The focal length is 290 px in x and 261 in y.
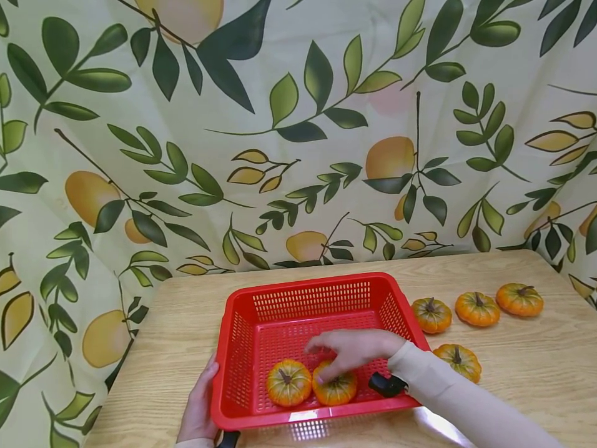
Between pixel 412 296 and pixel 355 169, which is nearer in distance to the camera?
pixel 355 169

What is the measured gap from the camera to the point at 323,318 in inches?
25.10

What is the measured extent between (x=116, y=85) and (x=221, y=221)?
33.5 cm

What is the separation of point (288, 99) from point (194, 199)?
302 mm

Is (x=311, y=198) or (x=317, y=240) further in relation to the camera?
(x=317, y=240)

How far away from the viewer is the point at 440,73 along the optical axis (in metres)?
0.45

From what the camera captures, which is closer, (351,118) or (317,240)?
(351,118)

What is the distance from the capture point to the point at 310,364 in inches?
22.32

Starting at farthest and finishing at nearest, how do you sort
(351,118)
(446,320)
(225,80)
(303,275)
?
(303,275) → (446,320) → (351,118) → (225,80)

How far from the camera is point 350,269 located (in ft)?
2.46

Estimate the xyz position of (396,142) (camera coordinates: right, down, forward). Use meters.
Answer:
(0.178, -0.164, 0.523)

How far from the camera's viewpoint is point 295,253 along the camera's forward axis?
0.75 meters

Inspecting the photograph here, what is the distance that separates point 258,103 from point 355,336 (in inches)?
17.33

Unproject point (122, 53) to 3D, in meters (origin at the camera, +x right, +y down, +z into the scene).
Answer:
(-0.258, -0.278, 0.433)

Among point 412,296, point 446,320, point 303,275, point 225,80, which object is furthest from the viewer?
point 303,275

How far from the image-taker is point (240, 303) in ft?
1.96

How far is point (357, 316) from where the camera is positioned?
2.071ft

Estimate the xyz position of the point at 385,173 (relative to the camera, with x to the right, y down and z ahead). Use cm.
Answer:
(17.5, -11.3, 57.6)

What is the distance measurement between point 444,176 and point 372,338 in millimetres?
416

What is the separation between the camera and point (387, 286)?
23.02 inches

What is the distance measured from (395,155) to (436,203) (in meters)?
0.21

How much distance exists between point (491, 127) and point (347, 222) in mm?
351

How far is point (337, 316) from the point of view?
634 mm
